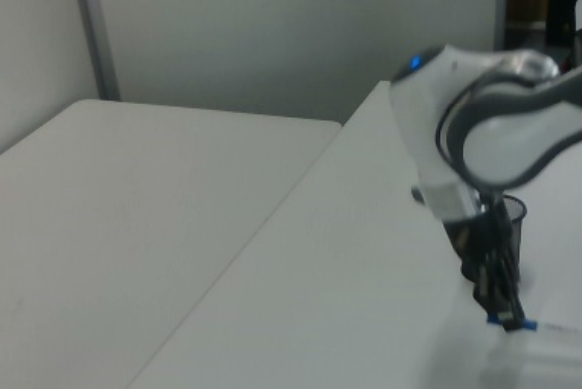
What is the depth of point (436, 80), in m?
0.967
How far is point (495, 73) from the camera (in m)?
0.936
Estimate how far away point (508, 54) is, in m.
0.971
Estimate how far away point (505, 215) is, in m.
1.068
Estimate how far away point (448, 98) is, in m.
0.977
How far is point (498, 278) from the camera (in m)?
1.096
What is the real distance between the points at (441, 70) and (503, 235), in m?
0.207
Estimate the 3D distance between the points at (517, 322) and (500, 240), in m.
0.125
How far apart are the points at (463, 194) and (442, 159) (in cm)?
4.7
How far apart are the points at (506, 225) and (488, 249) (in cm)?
3.6
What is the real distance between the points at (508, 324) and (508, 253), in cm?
8.8
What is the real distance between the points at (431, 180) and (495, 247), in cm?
11.2
